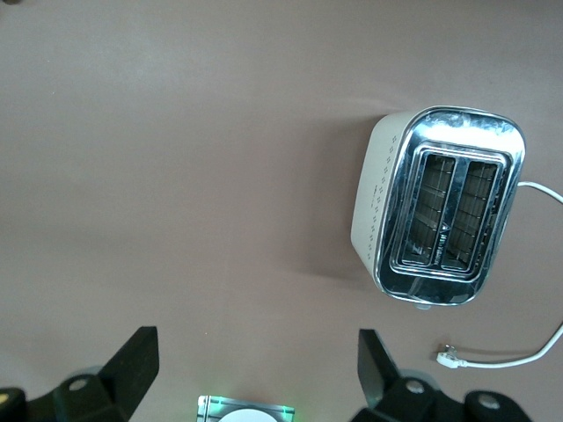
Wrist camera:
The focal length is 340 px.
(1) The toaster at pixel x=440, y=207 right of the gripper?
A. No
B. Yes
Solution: B. Yes
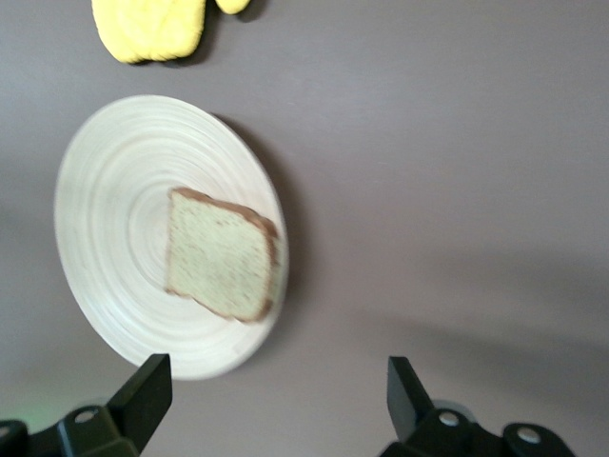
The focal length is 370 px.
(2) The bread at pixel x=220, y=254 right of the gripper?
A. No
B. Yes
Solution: A. No
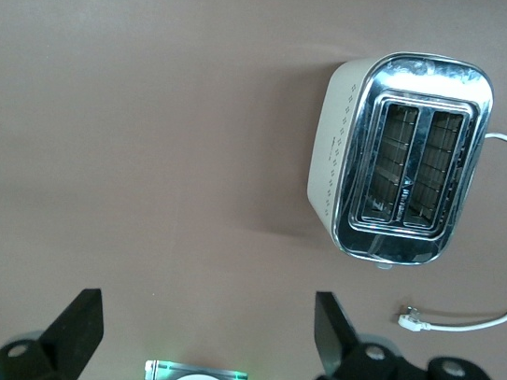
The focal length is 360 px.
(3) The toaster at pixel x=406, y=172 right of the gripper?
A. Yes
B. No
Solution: A. Yes
